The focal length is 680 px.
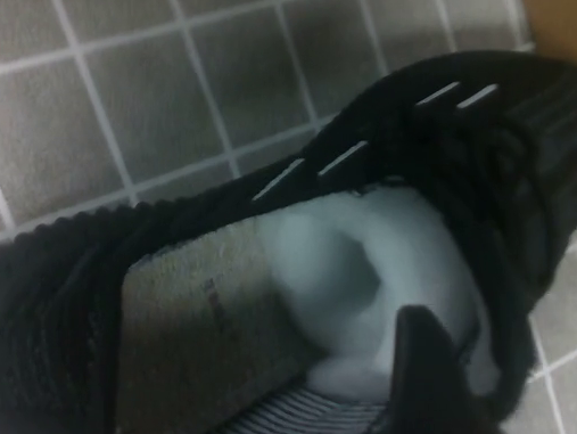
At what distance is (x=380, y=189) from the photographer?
18.5 cm

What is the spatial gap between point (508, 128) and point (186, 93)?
0.110 metres

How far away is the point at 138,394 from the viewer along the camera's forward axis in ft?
0.671

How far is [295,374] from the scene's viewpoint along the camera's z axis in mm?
231

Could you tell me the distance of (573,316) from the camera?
0.342 meters

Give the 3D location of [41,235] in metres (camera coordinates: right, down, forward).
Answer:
(-0.077, 0.006, 0.212)

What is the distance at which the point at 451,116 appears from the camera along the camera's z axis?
0.710 ft

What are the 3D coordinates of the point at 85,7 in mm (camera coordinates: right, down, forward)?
(-66, -68, 225)

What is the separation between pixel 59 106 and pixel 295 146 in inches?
3.45

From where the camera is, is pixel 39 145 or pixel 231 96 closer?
pixel 39 145

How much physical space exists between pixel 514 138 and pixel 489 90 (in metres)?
0.025

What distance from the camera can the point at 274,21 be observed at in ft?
0.854

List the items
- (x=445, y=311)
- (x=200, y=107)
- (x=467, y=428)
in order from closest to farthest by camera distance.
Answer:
1. (x=467, y=428)
2. (x=445, y=311)
3. (x=200, y=107)

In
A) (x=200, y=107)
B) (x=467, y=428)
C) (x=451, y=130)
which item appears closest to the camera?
(x=467, y=428)

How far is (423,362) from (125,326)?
128 mm

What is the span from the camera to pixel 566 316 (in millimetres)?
339

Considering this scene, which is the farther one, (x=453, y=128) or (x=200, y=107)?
(x=200, y=107)

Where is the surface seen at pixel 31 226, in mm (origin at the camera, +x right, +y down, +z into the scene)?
(-80, 3, 214)

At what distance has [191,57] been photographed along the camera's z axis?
243mm

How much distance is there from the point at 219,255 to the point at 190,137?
47mm

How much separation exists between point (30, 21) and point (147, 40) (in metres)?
0.038

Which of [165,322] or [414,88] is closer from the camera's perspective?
[165,322]

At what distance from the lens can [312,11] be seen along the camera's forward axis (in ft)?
0.882
